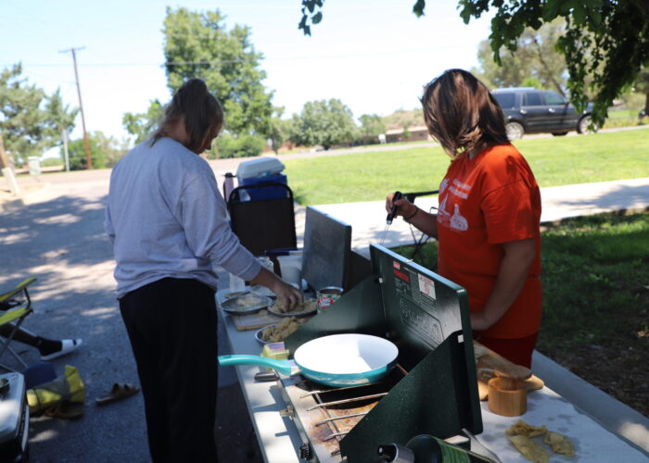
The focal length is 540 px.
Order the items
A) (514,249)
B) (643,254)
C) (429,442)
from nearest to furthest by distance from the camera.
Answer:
(429,442)
(514,249)
(643,254)

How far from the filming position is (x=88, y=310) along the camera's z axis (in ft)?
19.8

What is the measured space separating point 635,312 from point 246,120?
4112 centimetres

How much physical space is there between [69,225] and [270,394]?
441 inches

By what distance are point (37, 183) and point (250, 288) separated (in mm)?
19804

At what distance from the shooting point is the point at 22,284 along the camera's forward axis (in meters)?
4.38

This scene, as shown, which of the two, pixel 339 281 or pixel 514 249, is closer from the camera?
pixel 514 249

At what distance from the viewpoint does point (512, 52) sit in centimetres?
365

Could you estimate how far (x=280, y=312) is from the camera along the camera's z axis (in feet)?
7.80

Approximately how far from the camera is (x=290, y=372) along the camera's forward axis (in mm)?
1563

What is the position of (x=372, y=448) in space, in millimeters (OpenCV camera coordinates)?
(98, 448, 1113)

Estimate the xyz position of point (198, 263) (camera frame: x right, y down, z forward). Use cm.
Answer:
(-52, 13, 222)

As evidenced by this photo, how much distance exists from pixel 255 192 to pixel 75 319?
8.85 ft

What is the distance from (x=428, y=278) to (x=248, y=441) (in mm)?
2325

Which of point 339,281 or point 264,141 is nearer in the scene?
point 339,281

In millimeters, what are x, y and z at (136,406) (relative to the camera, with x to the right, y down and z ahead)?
(-1350, 1256, 3883)

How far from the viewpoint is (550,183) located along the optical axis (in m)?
11.1

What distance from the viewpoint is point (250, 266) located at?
2256 millimetres

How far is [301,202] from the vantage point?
1158 cm

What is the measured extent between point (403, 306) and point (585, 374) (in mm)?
2654

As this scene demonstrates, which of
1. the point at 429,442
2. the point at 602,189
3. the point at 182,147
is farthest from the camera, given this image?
the point at 602,189

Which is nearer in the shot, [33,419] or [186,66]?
[33,419]

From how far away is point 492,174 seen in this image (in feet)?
6.05
